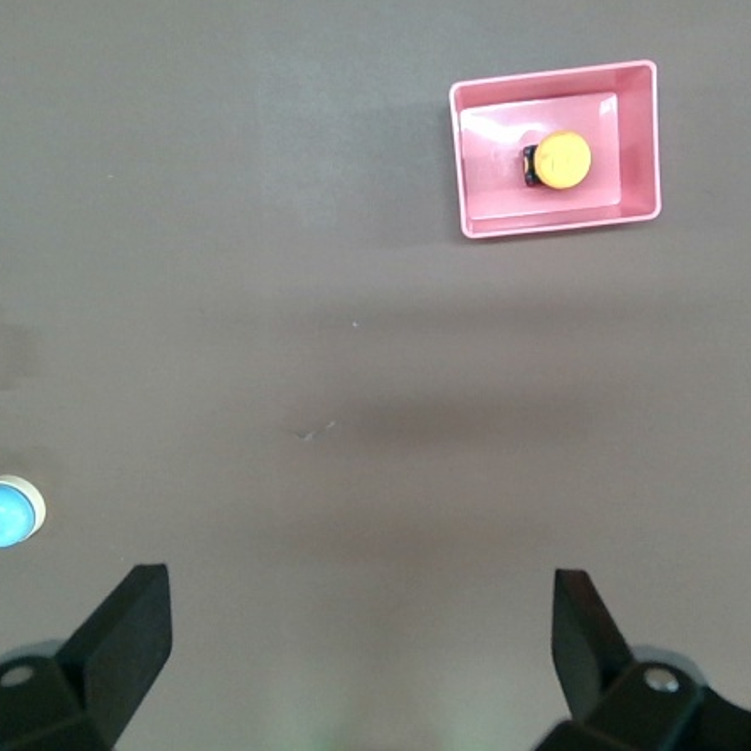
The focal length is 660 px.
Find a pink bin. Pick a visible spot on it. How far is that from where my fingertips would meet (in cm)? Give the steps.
Where the fingertips would meet: pixel (368, 586), depth ≈ 16.4 cm
Pink bin: pixel (606, 102), depth ≈ 51.7 cm
Forward = object depth − fingertip depth = 51.7 − 16.4 = 35.3 cm
Right of the fingertips ≈ 16.6 cm
Down from the fingertips ≈ -25.6 cm
Distance = √(forward² + right² + down²) = √(35.3² + 16.6² + (-25.6)²) = 46.7 cm
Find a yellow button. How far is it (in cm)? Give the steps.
Position in the image: (562, 156)
Edge pixels: (534, 159), (591, 159)
Apparent size = 591 − 534 = 57 px
Physical size ≈ 4.0 cm
Distance = focal length × physical size ÷ apparent size = 660 × 4.0 ÷ 57 = 46.3 cm
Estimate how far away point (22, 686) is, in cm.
10.3
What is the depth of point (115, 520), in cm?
61.2
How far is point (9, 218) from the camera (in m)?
0.551
